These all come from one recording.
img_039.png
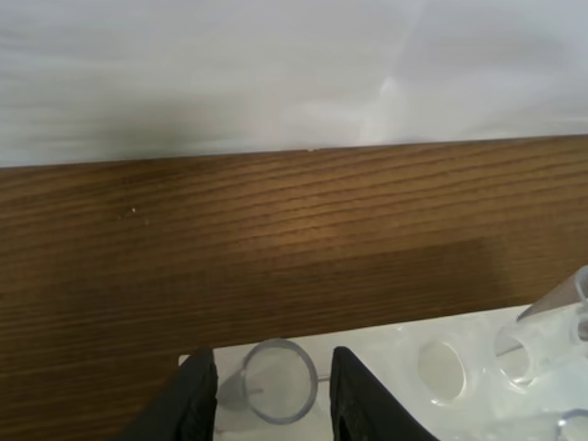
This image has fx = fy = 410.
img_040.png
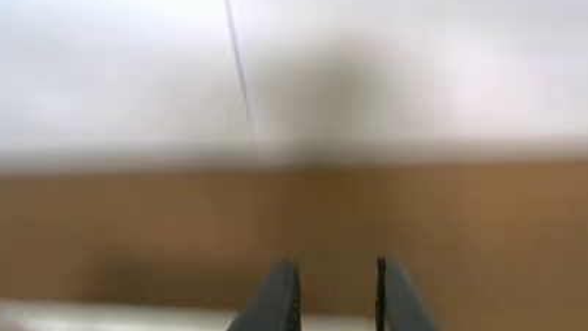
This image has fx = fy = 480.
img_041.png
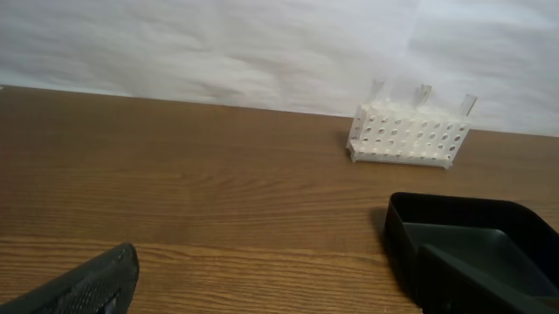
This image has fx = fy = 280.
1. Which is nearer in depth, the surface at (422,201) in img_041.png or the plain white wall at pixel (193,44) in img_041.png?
surface at (422,201) in img_041.png
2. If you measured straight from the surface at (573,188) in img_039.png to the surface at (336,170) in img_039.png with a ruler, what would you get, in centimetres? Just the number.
16.9
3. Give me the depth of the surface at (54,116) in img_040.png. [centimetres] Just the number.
35.6
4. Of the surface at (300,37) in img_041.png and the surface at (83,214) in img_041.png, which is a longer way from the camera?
surface at (300,37) in img_041.png
